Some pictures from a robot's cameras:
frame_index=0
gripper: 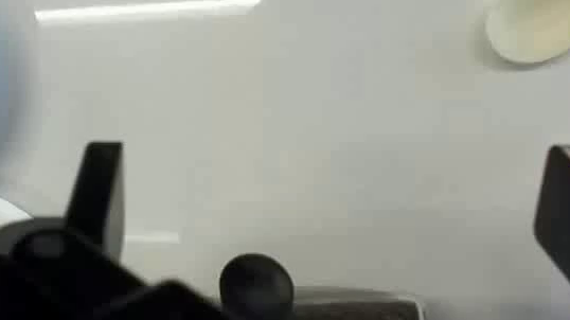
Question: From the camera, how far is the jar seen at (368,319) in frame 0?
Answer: 36.2 centimeters

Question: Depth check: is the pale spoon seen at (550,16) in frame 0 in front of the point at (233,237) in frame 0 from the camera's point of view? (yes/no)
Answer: Yes

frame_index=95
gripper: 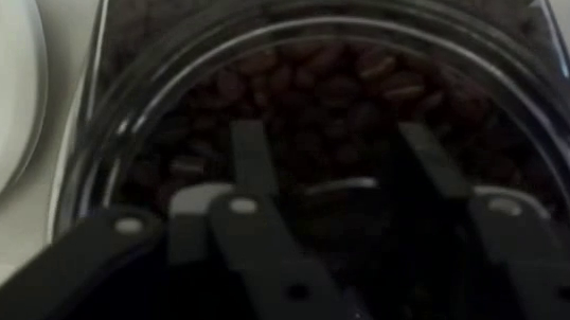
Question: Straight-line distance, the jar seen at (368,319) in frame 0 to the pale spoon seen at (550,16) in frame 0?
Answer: 15.7 centimeters

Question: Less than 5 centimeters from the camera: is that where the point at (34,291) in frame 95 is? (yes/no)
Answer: No

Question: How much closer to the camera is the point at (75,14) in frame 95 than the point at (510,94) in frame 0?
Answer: 8.2 centimeters

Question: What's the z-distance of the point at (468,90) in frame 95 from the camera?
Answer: 21.3 centimeters

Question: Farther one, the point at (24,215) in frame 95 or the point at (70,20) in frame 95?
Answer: The point at (24,215) in frame 95

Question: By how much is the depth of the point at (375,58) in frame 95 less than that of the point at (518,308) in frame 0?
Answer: 20.0 centimeters

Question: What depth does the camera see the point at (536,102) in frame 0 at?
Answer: 38.0 centimeters

